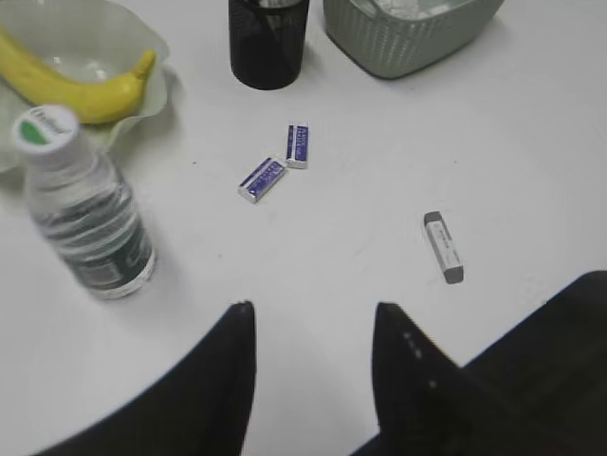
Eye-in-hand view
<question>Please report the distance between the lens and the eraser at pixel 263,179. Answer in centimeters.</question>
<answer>around 42.2 centimeters</answer>
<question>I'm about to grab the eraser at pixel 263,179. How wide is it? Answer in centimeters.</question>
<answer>around 2.3 centimeters</answer>
